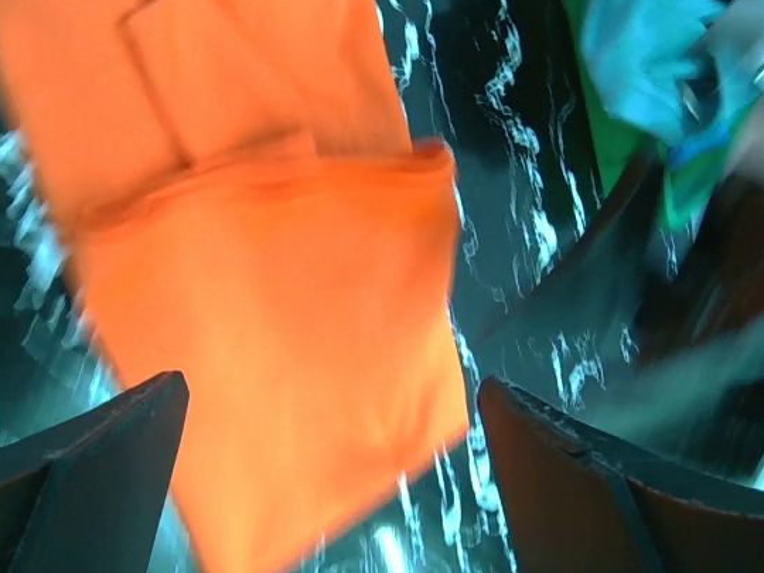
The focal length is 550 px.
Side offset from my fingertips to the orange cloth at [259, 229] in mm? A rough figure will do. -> Compared with the fingertips, the orange cloth at [259, 229] sits off to the side by 39 millimeters to the left.
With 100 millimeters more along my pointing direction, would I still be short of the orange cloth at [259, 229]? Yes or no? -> Yes.
